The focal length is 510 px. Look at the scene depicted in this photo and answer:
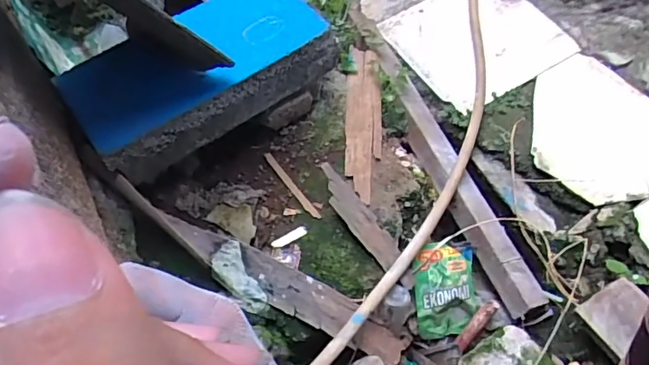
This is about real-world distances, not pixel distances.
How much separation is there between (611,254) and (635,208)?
77mm

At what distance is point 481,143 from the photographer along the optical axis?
2.907 feet

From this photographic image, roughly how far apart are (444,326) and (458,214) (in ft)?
0.584

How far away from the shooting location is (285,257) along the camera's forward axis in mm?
765

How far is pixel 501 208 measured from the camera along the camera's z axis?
2.773 feet

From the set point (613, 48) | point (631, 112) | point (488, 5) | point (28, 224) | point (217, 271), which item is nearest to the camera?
point (28, 224)

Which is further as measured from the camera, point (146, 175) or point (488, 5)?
point (488, 5)

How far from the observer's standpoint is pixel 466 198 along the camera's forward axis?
2.770ft

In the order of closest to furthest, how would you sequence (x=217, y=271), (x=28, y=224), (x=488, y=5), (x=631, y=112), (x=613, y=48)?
(x=28, y=224)
(x=217, y=271)
(x=631, y=112)
(x=613, y=48)
(x=488, y=5)

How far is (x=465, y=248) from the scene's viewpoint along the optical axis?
805 mm

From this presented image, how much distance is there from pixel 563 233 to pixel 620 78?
327 millimetres

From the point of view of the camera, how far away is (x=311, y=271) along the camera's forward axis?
0.758 m

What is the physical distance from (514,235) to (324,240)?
0.325 m

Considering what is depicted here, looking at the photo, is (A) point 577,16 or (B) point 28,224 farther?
(A) point 577,16

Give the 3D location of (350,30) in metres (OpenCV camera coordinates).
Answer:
(0.050, -0.286, 0.967)

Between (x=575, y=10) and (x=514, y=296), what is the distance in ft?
1.991

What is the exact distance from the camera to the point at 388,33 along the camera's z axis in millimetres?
1038

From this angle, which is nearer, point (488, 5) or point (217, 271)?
point (217, 271)

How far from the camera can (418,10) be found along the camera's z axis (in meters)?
1.073

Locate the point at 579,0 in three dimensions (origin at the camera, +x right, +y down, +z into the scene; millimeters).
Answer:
(511, -366, 1026)

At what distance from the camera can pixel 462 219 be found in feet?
2.718

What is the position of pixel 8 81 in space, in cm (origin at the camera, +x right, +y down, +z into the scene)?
(-33.6, -10.8, 54.9)

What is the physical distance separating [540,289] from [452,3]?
2.100ft
